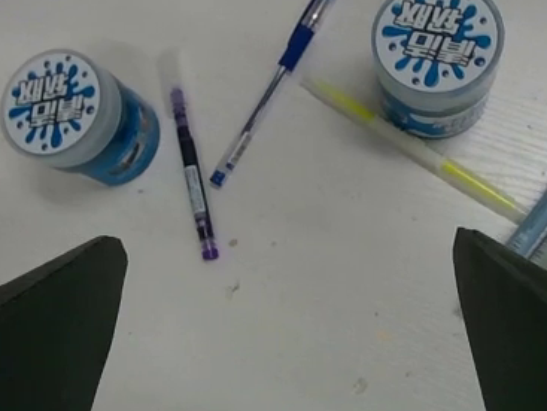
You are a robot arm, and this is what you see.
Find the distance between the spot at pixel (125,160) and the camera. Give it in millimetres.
355
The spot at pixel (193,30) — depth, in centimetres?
39.1
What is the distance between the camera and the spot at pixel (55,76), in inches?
12.8
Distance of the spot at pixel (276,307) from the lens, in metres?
0.344
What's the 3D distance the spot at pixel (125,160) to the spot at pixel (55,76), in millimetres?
61
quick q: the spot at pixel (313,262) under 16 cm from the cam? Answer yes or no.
no
